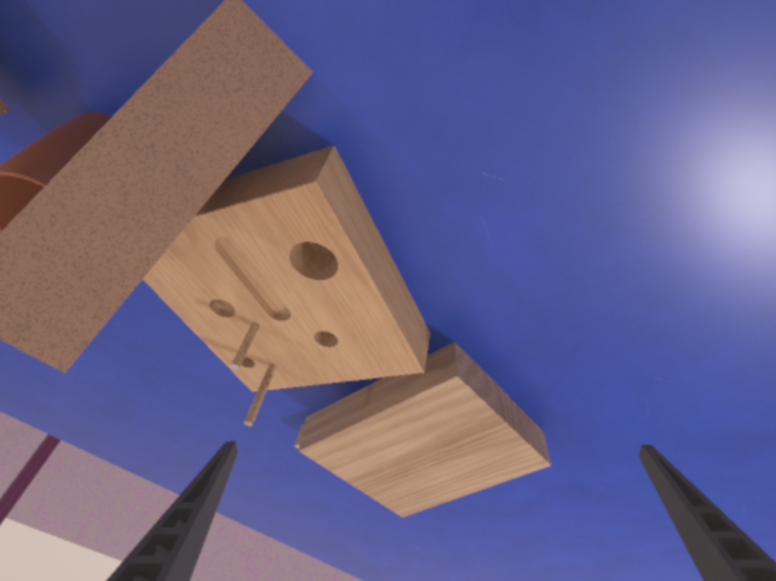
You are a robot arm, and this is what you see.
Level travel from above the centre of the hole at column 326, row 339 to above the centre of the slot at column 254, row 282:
6 cm
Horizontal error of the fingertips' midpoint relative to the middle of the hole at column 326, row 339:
14 cm
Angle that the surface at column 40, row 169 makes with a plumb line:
0°
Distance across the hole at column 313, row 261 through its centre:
3 cm
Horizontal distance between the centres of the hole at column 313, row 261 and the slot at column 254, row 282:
4 cm
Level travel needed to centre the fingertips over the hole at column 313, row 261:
9 cm
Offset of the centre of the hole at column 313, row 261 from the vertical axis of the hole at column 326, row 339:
6 cm
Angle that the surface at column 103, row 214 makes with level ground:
58°
